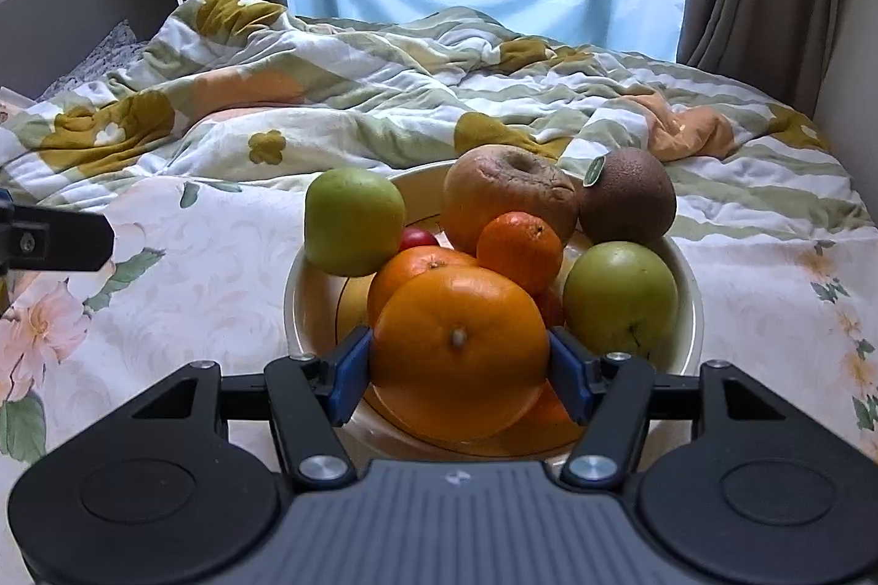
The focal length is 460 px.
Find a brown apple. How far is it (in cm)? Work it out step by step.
Position in the image: (496, 179)
Edge pixels: (441, 204), (574, 188)
Apparent span = sqrt((574 - 441)^2 + (204 - 188)^2) = 134 px
True span ≈ 6.6 cm
Depth = focal length * true span / apparent span = 460 * 6.6 / 134 = 22.7 cm
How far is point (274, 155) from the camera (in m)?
0.652
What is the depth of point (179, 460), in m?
0.051
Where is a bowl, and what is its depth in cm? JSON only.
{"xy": [325, 307], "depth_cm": 21.1}
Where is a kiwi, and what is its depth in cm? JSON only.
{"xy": [629, 202], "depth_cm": 20.8}
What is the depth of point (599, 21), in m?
1.255
